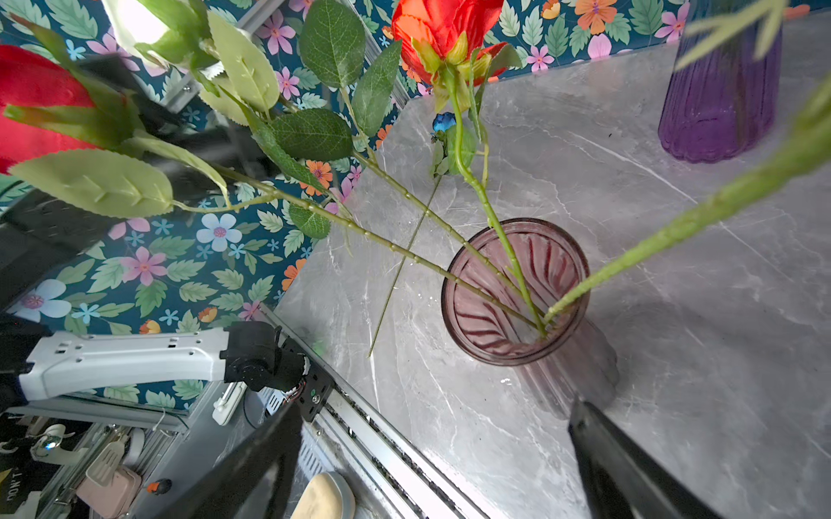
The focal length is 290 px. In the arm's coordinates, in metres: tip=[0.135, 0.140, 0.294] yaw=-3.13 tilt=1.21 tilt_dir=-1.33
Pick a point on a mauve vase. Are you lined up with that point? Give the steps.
Mauve vase: pixel (564, 366)
Where the gripper would land if lowered vertically: (585, 469)
Error right in the image ≈ 0.025 m (as if seen from straight overhead; perspective puts the point's pixel left of the landing spot)
Error up in the image ≈ 0.051 m
Image right, in the arm's axes = (cos(yaw), sin(yaw)) = (cos(-3.13), sin(-3.13)) = (-1.000, -0.012)
Image up, in the arm's axes = (-sin(yaw), cos(yaw)) = (0.012, -1.000)
Move = error right · image right + error up · image up = 0.025 · (-1.000, -0.012) + 0.051 · (0.012, -1.000) = (-0.024, -0.051) m
Goal = tip + move = (0.135, 0.140) + (-0.024, -0.051) = (0.111, 0.089) m
Distance to move = √((-0.024)² + (-0.051)²) = 0.056 m
Lined up (within 0.02 m)? 0.056 ≥ 0.02, so no
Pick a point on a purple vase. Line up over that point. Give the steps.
Purple vase: pixel (719, 105)
Where the gripper would land if lowered vertically: (585, 469)
Error right in the image ≈ 0.242 m
Error up in the image ≈ 0.285 m
Image right, in the arm's axes = (cos(yaw), sin(yaw)) = (cos(-3.13), sin(-3.13)) = (-1.000, -0.012)
Image up, in the arm's axes = (-sin(yaw), cos(yaw)) = (0.012, -1.000)
Move = error right · image right + error up · image up = 0.242 · (-1.000, -0.012) + 0.285 · (0.012, -1.000) = (-0.239, -0.288) m
Goal = tip + move = (0.135, 0.140) + (-0.239, -0.288) = (-0.104, -0.148) m
Distance to move = √((-0.239)² + (-0.288)²) = 0.374 m
Lined up before moving (within 0.02 m)? 0.374 ≥ 0.02, so no
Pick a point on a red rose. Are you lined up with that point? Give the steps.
Red rose: pixel (431, 22)
Where the gripper would land if lowered vertically: (585, 469)
Error right in the image ≈ 0.026 m (as if seen from straight overhead; perspective puts the point's pixel left of the landing spot)
Error up in the image ≈ 0.193 m
Image right, in the arm's axes = (cos(yaw), sin(yaw)) = (cos(-3.13), sin(-3.13)) = (-1.000, -0.012)
Image up, in the arm's axes = (-sin(yaw), cos(yaw)) = (0.012, -1.000)
Move = error right · image right + error up · image up = 0.026 · (-1.000, -0.012) + 0.193 · (0.012, -1.000) = (-0.024, -0.193) m
Goal = tip + move = (0.135, 0.140) + (-0.024, -0.193) = (0.111, -0.053) m
Distance to move = √((-0.024)² + (-0.193)²) = 0.194 m
Lined up (within 0.02 m)? 0.194 ≥ 0.02, so no
